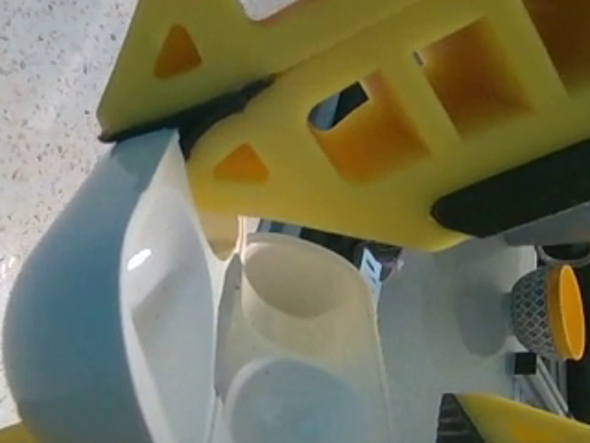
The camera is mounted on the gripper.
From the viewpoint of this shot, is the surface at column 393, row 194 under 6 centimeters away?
Nope

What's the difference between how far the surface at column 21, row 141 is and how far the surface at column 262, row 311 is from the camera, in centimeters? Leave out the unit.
22.0

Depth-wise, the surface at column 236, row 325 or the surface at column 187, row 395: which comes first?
surface at column 187, row 395

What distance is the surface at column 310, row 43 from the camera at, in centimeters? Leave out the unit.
6.8

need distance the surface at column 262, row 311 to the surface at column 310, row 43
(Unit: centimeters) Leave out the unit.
3.4

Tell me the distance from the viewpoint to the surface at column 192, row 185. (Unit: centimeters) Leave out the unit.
7.9

